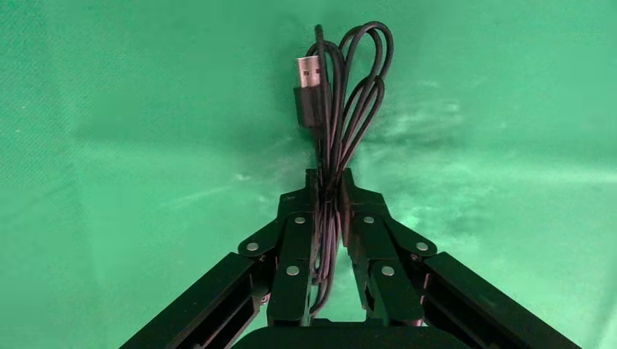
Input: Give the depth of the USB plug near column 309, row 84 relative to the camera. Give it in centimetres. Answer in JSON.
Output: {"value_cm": 13.9}
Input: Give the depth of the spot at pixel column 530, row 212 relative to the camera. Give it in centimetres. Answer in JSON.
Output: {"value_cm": 18.4}
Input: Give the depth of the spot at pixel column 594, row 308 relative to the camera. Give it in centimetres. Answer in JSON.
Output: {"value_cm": 21.6}
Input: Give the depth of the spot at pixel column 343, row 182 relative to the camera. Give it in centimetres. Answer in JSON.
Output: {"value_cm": 14.1}
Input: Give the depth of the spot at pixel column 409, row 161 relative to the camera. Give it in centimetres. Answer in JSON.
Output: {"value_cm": 16.8}
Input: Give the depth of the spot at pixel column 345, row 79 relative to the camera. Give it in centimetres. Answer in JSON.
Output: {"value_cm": 13.9}
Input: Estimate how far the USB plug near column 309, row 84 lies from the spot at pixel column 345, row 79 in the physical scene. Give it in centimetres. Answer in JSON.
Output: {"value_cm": 1.6}
